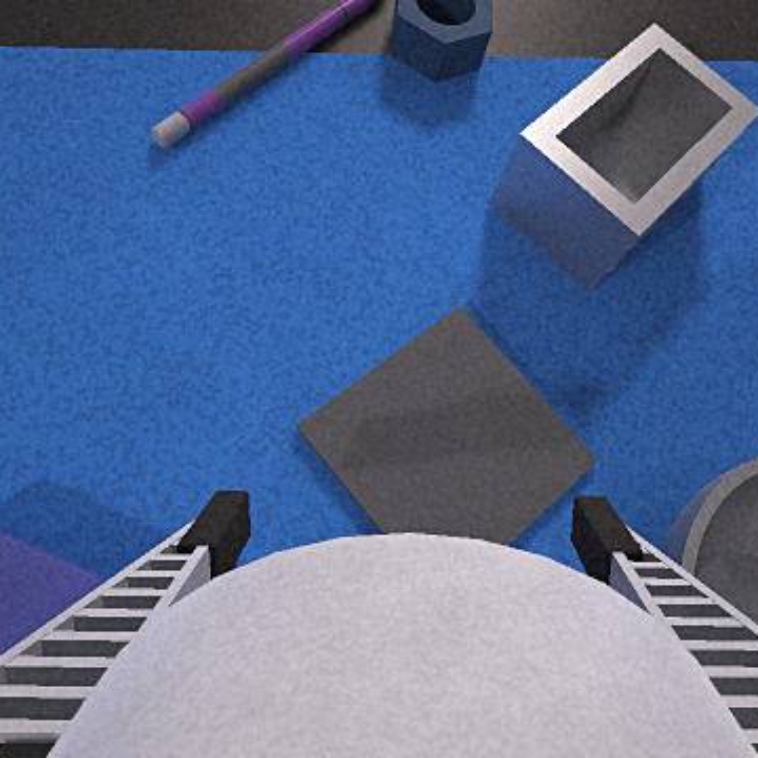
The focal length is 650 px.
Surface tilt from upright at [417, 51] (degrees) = 0
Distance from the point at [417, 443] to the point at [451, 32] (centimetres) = 16.4
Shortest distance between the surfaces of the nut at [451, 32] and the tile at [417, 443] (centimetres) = 10.5
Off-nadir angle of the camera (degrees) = 21
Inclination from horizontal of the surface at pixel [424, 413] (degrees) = 0
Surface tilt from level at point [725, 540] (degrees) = 37
